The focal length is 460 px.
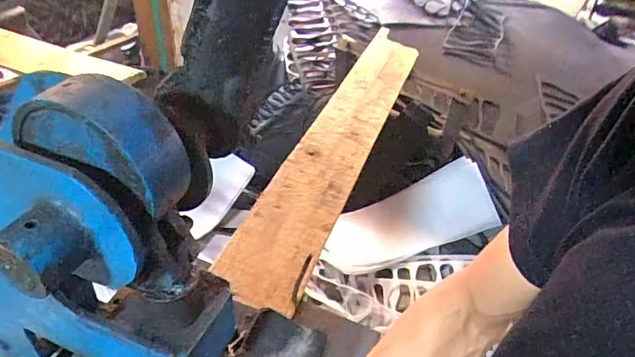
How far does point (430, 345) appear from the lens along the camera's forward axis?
44.3 cm

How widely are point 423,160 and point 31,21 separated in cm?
170.9

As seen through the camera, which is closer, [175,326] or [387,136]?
[175,326]

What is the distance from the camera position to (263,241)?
36.28 inches

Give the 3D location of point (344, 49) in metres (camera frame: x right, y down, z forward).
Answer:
(0.123, -0.599, 2.137)

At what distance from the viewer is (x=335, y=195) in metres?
1.043

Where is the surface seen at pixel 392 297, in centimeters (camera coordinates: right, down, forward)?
(24.7, 39.5, 152.4)

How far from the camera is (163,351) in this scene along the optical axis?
45.9 centimetres

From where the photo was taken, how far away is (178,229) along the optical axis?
440mm

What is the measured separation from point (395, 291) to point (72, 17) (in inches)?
65.60

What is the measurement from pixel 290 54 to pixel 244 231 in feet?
4.422

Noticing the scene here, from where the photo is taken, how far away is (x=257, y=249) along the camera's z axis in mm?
904

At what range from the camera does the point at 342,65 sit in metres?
2.043

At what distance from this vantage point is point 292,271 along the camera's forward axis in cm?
88.5

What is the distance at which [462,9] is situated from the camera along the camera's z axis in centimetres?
265.7

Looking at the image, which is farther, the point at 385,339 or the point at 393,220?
the point at 393,220

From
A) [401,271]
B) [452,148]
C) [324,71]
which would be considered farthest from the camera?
[324,71]

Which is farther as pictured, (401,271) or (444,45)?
(444,45)

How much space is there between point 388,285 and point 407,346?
3.704 ft

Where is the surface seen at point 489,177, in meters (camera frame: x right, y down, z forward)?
(0.679, -0.006, 1.828)

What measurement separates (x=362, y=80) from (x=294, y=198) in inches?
23.96

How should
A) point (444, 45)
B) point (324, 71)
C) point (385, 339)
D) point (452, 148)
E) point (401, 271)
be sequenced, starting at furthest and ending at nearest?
1. point (444, 45)
2. point (324, 71)
3. point (452, 148)
4. point (401, 271)
5. point (385, 339)

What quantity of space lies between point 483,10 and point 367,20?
2.436ft
